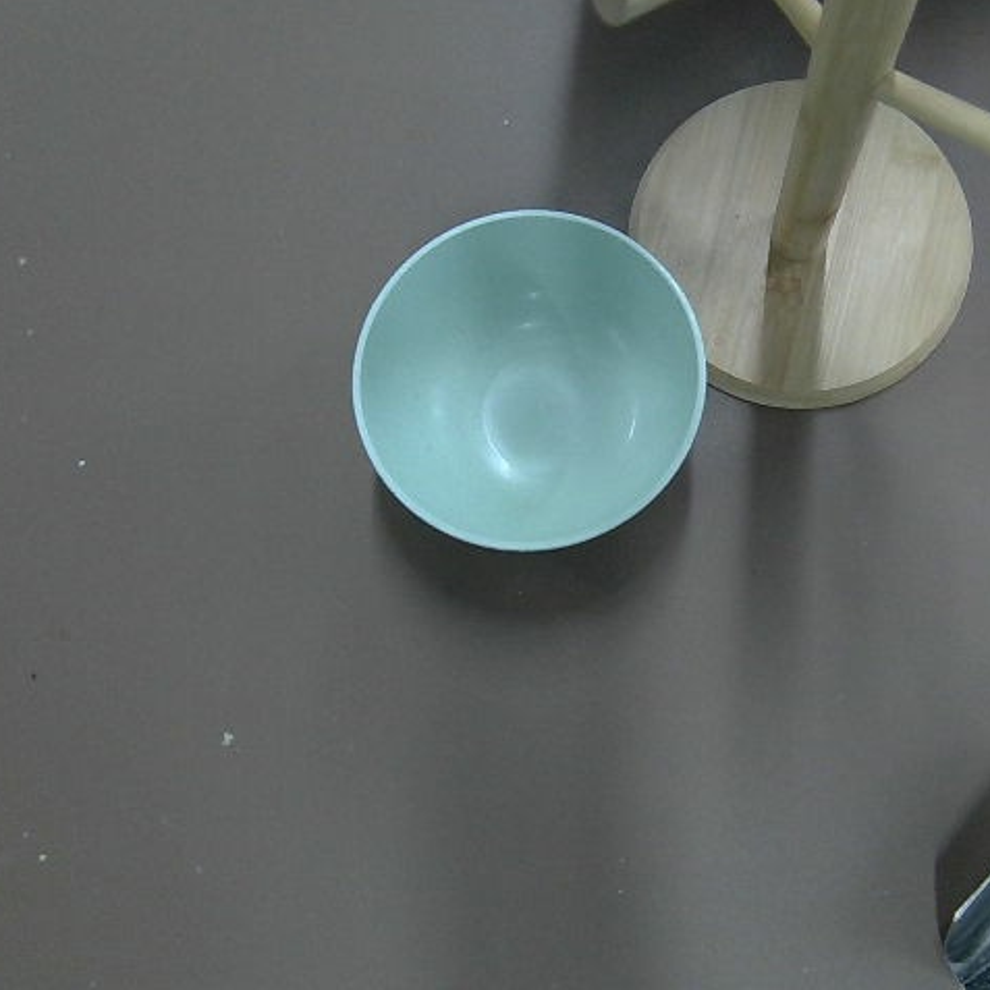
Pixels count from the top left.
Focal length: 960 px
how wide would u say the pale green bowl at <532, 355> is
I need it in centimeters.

13.4 cm

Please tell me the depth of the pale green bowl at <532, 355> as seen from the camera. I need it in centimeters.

41.5 cm

